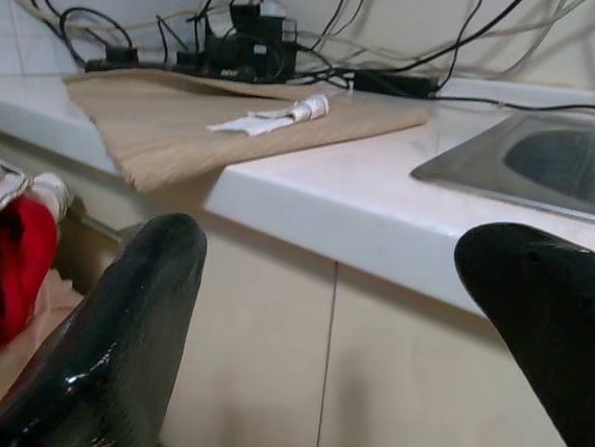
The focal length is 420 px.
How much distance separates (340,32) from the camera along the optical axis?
82.4 cm

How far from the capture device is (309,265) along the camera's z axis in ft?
0.918

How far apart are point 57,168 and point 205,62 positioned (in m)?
0.393

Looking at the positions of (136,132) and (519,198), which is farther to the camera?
(136,132)

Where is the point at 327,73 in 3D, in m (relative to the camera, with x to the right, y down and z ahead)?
(0.058, -0.289, 0.805)

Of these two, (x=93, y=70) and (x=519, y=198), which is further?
(x=93, y=70)

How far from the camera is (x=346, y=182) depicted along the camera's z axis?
0.886 ft

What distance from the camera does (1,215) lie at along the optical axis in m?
0.232

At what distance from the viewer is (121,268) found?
7.3 cm

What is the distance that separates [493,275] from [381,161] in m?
0.244

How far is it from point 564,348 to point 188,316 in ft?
0.231

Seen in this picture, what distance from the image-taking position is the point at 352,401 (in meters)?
0.302

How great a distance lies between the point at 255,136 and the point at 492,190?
17.3 centimetres

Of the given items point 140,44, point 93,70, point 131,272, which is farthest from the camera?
point 140,44

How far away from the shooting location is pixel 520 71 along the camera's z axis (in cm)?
66.0

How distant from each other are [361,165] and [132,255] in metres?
0.252

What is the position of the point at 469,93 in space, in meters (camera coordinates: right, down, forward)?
(0.291, -0.220, 0.699)

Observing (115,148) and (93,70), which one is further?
(93,70)

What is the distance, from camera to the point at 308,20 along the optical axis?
854 millimetres

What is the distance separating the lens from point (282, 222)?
0.897ft

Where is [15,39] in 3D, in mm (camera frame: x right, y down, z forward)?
(-456, -298, 682)

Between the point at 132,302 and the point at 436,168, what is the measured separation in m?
0.276

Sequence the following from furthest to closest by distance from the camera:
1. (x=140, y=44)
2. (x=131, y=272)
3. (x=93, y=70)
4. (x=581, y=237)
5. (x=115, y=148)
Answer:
(x=140, y=44) > (x=93, y=70) > (x=115, y=148) > (x=581, y=237) > (x=131, y=272)
